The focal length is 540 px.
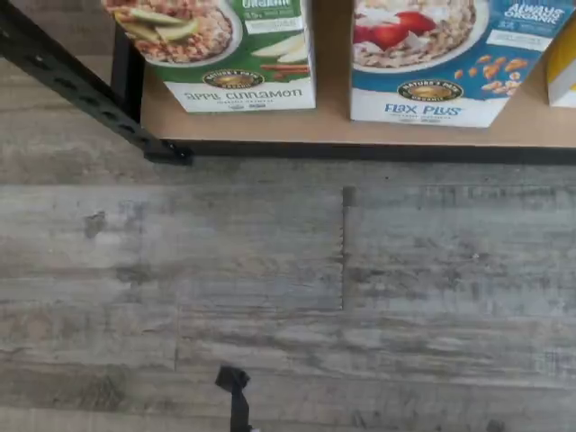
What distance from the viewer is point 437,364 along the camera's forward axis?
55.6 cm

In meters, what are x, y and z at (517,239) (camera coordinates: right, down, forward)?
(0.229, 0.014, 0.562)

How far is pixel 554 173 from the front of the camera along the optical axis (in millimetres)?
566

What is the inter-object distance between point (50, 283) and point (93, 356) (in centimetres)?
9.5

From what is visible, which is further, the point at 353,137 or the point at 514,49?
the point at 353,137

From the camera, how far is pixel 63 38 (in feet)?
2.10

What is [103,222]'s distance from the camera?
612 millimetres

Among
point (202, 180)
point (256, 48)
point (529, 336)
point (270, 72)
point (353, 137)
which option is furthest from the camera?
point (202, 180)

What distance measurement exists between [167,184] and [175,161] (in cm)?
3.0

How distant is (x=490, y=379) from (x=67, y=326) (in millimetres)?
452

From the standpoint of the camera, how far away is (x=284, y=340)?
576 mm

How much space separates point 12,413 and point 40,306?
0.394 ft

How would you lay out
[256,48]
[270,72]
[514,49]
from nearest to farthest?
[514,49], [256,48], [270,72]

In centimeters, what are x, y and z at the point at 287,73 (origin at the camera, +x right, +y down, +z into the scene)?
(-0.6, -12.1, 43.2)

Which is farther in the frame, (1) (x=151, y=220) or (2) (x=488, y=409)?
(1) (x=151, y=220)

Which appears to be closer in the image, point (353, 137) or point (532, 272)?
point (353, 137)

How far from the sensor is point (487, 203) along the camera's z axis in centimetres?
56.9

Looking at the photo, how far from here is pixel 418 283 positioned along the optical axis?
0.57 m

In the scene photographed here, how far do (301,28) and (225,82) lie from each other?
0.10 metres

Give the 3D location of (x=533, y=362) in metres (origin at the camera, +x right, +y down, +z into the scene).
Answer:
(0.238, 0.136, 0.547)

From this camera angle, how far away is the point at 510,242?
56.2 centimetres

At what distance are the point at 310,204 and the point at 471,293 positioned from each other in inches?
7.53

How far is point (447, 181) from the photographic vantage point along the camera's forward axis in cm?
57.6
